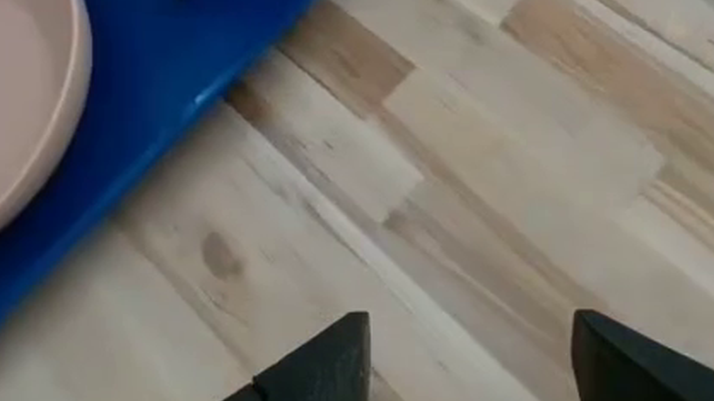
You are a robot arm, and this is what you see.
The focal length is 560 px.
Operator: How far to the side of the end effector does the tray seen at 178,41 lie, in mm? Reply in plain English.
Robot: The lateral offset of the tray seen at 178,41 from the gripper fingertips is 171 mm to the left.
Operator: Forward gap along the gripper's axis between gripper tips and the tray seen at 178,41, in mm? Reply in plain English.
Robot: Moving straight along its axis, the tool tip reaches the level of the tray seen at 178,41 after 279 mm.
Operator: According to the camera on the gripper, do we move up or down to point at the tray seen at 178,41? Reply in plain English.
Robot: Pointing the TCP at the tray seen at 178,41 means moving it in the image up.
